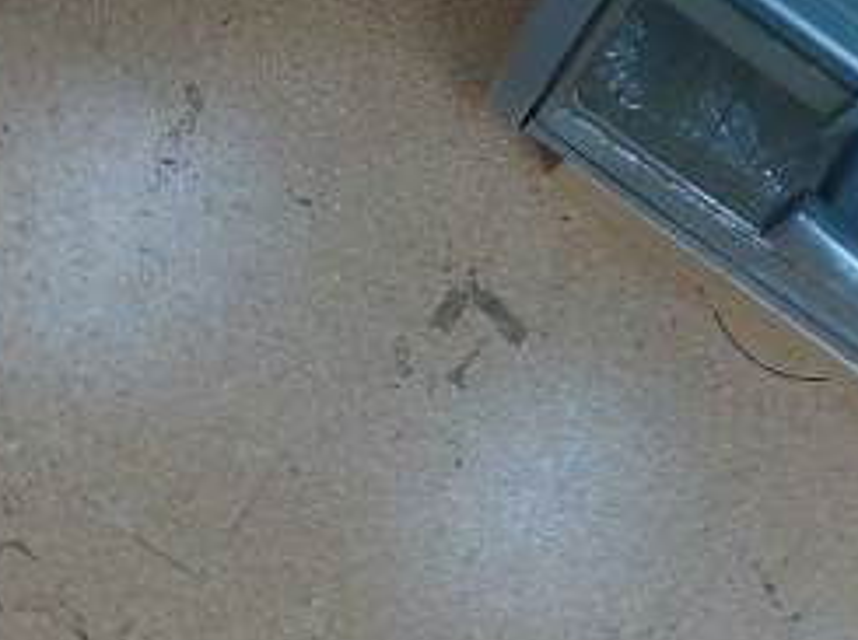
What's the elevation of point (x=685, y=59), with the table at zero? 8.3 cm
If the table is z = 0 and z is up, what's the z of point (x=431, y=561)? 0.0 cm
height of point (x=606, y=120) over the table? 9.1 cm
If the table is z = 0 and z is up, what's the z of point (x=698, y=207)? 8.5 cm
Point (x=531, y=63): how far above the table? 14.6 cm
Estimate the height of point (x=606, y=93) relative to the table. 9.0 cm
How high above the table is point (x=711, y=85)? 7.8 cm
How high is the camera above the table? 53.8 cm
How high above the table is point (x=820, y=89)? 23.2 cm
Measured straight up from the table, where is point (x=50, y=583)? 0.0 cm
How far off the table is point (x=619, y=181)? 7.5 cm
